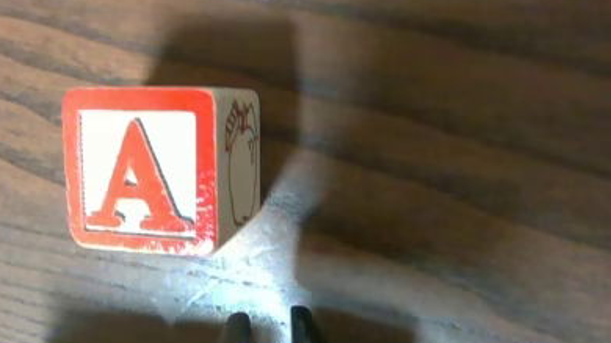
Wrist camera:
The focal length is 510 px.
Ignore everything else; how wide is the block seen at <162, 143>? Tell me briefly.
Around 1.5 inches, I'd say.
